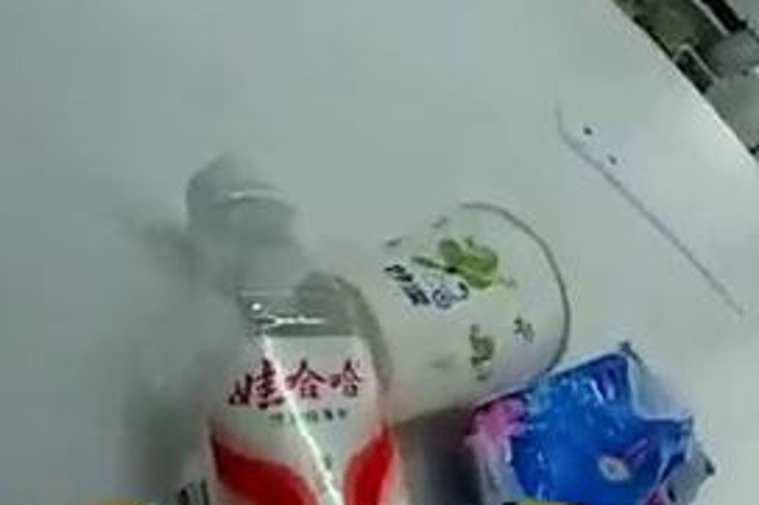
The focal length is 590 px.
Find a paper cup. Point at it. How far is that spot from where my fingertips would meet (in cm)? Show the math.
Where the fingertips would meet: pixel (319, 479), depth ≈ 12.4 cm
Paper cup: pixel (464, 297), depth ≈ 18.0 cm
Forward = object depth - fingertip depth = 18.0 - 12.4 = 5.6 cm
Right of the fingertips ≈ 4.4 cm
Down from the fingertips ≈ -3.6 cm
Distance = √(forward² + right² + down²) = √(5.6² + 4.4² + (-3.6)²) = 8.0 cm
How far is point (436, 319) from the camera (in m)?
0.172
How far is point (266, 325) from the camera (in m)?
0.147
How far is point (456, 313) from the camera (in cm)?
17.6
